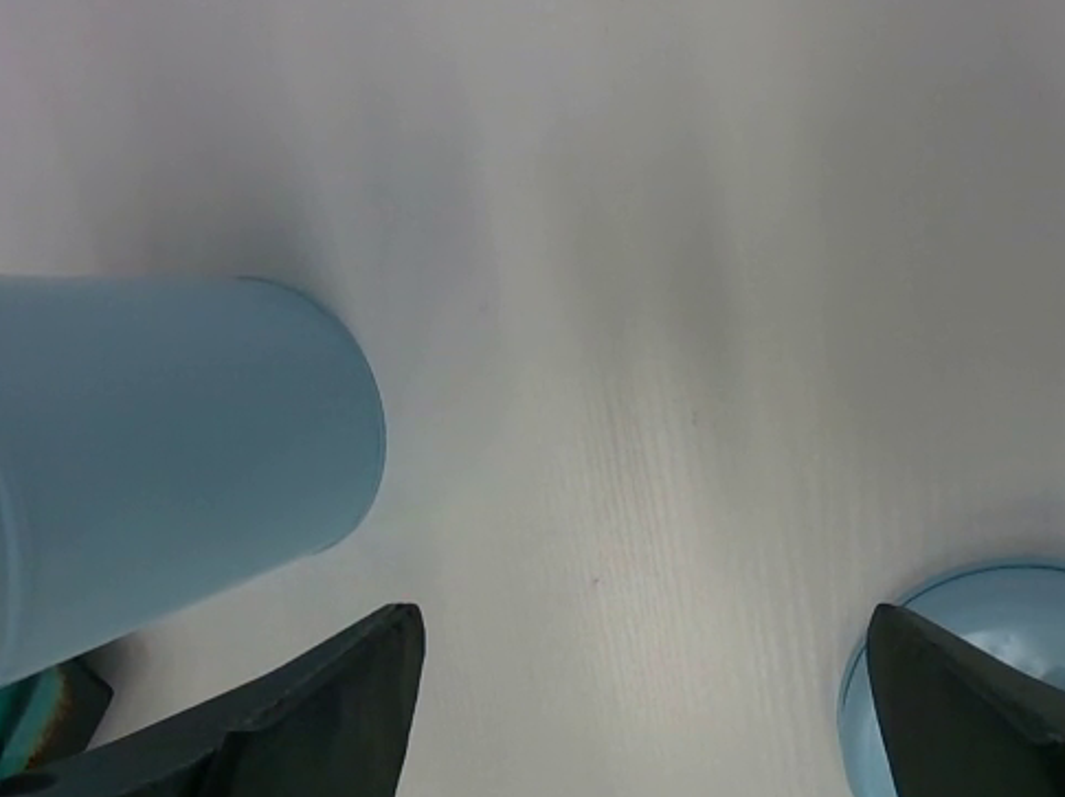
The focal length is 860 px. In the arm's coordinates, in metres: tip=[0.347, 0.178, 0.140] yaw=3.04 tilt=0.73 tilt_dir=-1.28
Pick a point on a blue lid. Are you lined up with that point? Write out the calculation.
Blue lid: pixel (1061, 624)
Spot straight below the gripper: (780, 495)
Gap right in the picture ≈ 0.081 m
Gap up in the picture ≈ -0.028 m
Picture right, in the arm's axes = (cos(yaw), sin(yaw)) = (cos(3.04), sin(3.04)) = (-0.995, 0.101)
Picture up, in the arm's axes = (-sin(yaw), cos(yaw)) = (-0.101, -0.995)
Move = gap right * picture right + gap up * picture up = 0.081 * (-0.995, 0.101) + (-0.028) * (-0.101, -0.995) = (-0.078, 0.036) m
Goal = tip + move = (0.347, 0.178) + (-0.078, 0.036) = (0.269, 0.214) m
Length of the move = sqrt((-0.078)^2 + 0.036^2) = 0.086 m
Lined up (within 0.02 m)? 0.086 >= 0.02, so no
